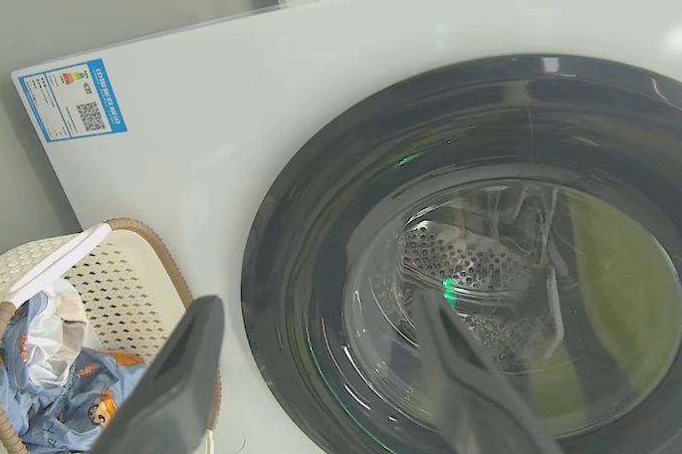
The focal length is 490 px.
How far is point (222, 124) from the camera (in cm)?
43.6
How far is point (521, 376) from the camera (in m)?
0.523
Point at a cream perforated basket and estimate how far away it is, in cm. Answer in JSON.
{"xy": [113, 260], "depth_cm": 50.1}
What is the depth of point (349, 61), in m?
0.381
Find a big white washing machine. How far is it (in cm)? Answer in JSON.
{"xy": [596, 135], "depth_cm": 35.1}
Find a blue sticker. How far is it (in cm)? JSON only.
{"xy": [70, 94], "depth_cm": 46.2}
